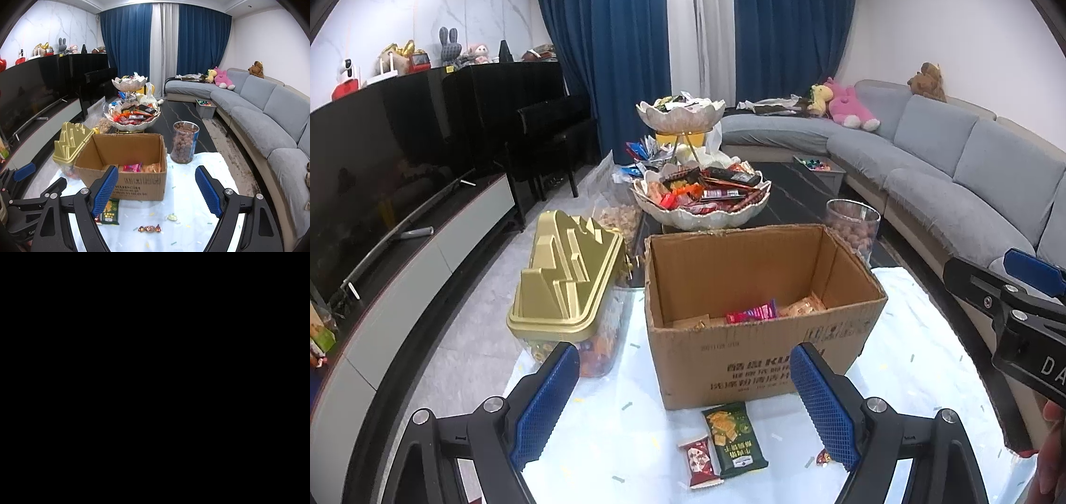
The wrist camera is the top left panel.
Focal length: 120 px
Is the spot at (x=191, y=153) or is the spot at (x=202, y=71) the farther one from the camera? the spot at (x=202, y=71)
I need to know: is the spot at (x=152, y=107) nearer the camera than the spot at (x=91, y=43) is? yes
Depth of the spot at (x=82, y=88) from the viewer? 1.45 m
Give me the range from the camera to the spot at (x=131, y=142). 0.37 m
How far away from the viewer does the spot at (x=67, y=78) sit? 1.29 m
